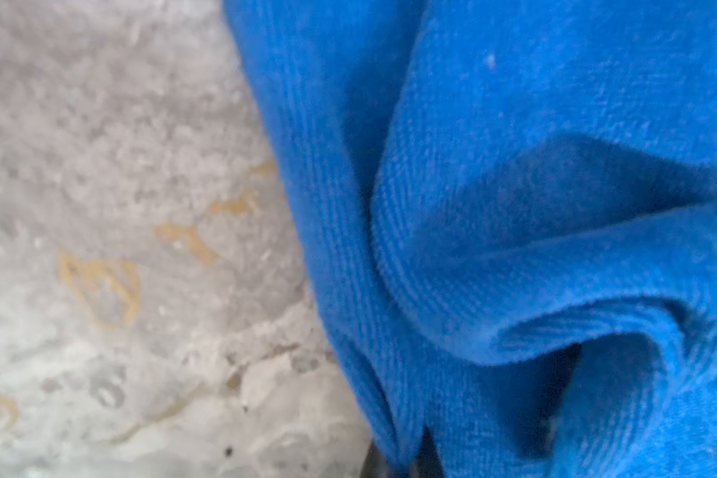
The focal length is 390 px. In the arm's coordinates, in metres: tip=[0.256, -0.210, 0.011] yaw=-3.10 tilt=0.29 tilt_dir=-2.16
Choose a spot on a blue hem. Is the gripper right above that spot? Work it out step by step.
Blue hem: pixel (580, 109)
Spot straight below the gripper: (396, 442)
Error right in the picture ≈ 0.034 m
Error up in the picture ≈ 0.074 m
Picture right, in the arm's axes = (cos(yaw), sin(yaw)) = (cos(-3.10), sin(-3.10)) = (-0.999, -0.042)
Picture up, in the arm's axes = (-sin(yaw), cos(yaw)) = (0.042, -0.999)
Move = error right × picture right + error up × picture up = 0.034 × (-0.999, -0.042) + 0.074 × (0.042, -0.999) = (-0.031, -0.075) m
Target = tip + move = (0.256, -0.210) + (-0.031, -0.075) = (0.225, -0.285) m
Length of the move = √((-0.031)² + (-0.075)²) = 0.081 m
Lined up (within 0.02 m)? 0.081 ≥ 0.02, so no
